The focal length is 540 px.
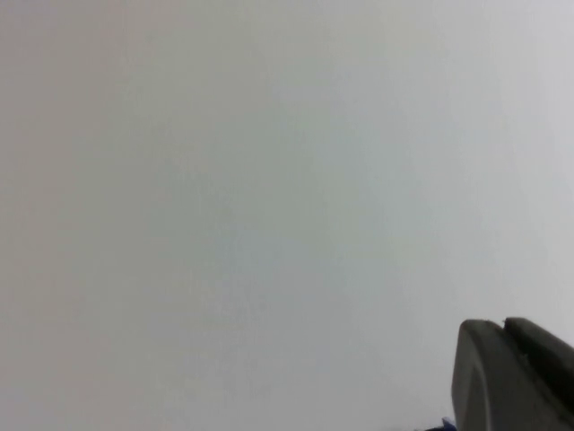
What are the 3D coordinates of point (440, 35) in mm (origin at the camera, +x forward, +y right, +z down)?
(504, 139, -170)

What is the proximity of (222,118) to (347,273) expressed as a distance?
18.3cm

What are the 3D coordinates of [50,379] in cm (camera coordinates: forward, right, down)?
(48.3, -20.9, 13.9)

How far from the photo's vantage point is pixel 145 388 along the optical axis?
0.494m

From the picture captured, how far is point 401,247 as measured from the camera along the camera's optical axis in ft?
1.703

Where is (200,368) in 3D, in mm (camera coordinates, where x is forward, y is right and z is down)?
(500, -81, 135)

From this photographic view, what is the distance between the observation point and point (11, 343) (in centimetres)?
47.7

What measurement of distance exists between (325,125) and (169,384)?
27.5cm

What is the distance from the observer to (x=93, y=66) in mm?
468

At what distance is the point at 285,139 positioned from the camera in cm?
49.5

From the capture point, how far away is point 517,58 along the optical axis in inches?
20.39

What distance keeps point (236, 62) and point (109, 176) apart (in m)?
0.149

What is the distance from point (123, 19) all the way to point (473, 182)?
348 millimetres

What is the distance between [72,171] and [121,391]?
19.9 cm

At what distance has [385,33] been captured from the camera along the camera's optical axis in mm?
497

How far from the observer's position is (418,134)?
0.512m

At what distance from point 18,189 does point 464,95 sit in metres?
0.407

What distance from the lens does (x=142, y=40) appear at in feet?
1.542
